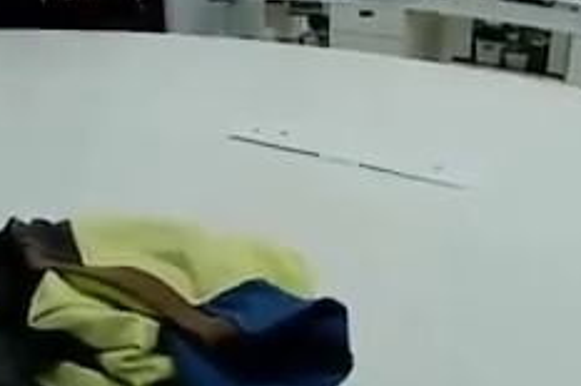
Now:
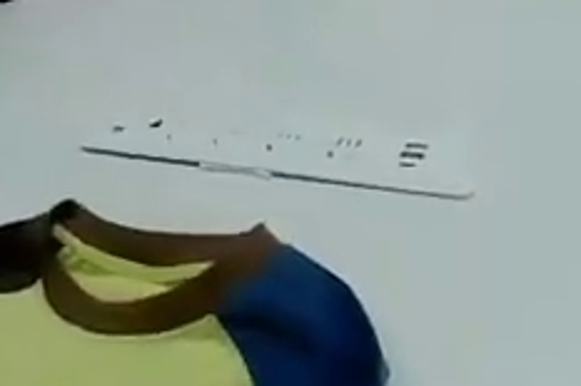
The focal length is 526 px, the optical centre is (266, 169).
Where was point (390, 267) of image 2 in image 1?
[427, 207]
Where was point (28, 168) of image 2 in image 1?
[189, 141]
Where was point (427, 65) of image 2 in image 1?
[446, 134]
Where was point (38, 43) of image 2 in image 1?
[148, 69]
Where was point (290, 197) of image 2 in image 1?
[372, 177]
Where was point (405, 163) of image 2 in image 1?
[433, 172]
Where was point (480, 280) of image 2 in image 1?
[470, 216]
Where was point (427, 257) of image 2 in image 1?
[445, 206]
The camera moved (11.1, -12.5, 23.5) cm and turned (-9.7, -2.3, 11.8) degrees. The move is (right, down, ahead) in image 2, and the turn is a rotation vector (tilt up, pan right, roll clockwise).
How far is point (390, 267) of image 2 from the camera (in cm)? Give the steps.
In image 1: (427, 207)
Lens distortion: too large to triangulate
Depth by eye ≈ 23.9 cm
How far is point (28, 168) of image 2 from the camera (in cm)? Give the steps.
In image 1: (189, 141)
Lens distortion: too large to triangulate
Depth by eye ≈ 40.5 cm
